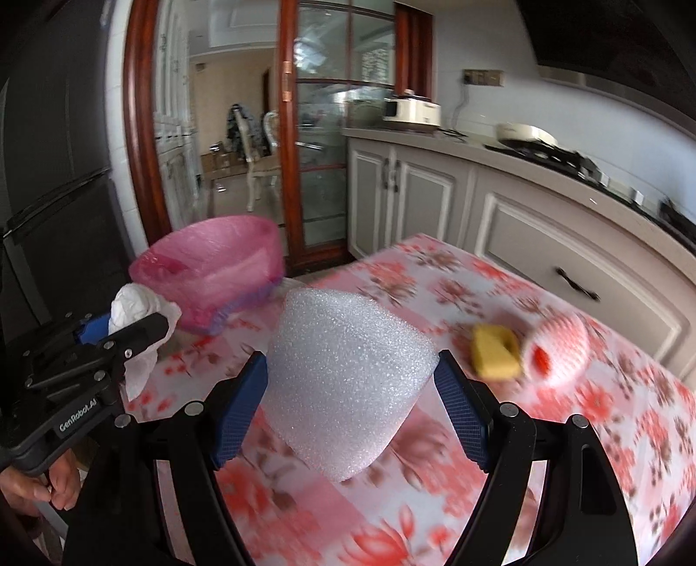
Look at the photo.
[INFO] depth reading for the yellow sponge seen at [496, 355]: 25 cm
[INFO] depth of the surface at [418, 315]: 35 cm
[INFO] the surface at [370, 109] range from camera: 130 cm
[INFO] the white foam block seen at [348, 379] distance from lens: 9 cm
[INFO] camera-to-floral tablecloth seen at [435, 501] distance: 16 cm
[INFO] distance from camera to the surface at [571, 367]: 21 cm
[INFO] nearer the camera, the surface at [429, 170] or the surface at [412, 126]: the surface at [429, 170]
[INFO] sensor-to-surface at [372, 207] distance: 116 cm
